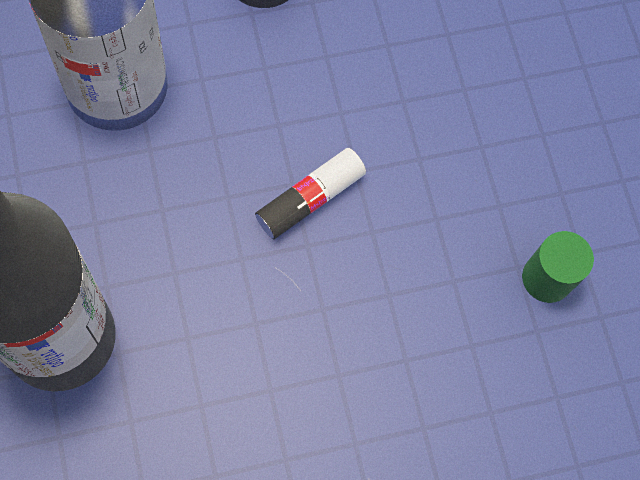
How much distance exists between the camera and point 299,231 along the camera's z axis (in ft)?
1.98

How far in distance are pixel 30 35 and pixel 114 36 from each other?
13.6 centimetres

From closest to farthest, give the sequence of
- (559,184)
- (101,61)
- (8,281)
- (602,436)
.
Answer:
(8,281) → (101,61) → (602,436) → (559,184)

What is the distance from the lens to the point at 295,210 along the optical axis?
1.930 ft

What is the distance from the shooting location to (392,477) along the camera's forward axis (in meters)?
0.56

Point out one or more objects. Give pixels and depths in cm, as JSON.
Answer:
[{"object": "cylinder", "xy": [557, 266], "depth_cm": 56.2}]

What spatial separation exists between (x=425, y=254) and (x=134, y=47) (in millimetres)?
195

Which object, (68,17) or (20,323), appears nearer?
(20,323)

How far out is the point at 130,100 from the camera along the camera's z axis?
585 millimetres

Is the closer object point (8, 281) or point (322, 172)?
point (8, 281)

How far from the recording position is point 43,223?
430 mm

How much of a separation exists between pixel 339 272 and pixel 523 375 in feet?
0.38

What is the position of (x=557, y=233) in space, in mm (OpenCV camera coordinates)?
(126, -3, 568)

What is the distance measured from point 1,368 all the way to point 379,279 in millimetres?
209

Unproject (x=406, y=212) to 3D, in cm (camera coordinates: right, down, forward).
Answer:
(4.9, -1.6, 60.9)

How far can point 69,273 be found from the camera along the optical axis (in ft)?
1.46

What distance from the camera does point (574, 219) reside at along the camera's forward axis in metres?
0.61

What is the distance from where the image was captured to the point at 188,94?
62.5 cm
